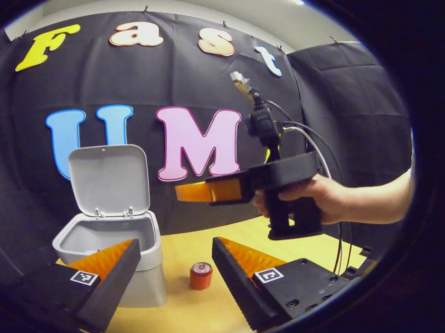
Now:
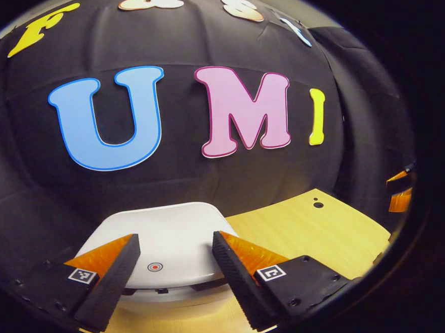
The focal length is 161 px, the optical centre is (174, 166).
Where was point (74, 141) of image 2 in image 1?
[62, 159]
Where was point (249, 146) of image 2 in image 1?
[198, 173]
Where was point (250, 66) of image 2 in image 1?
[205, 104]
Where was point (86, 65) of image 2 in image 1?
[77, 98]
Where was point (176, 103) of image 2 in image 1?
[140, 136]
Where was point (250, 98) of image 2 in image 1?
[200, 134]
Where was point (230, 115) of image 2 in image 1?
[182, 148]
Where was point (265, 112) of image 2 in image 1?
[214, 145]
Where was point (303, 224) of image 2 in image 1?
[255, 241]
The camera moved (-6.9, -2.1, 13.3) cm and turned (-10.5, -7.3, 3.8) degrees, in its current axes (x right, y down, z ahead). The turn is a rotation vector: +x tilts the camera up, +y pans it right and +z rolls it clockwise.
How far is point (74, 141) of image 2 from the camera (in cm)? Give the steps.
Same point in image 1: (62, 159)
Lens distortion: too large to triangulate
Depth by eye ≈ 38.8 cm
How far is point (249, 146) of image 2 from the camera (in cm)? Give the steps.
Same point in image 1: (198, 173)
Lens distortion: too large to triangulate
Depth by eye ≈ 48.1 cm
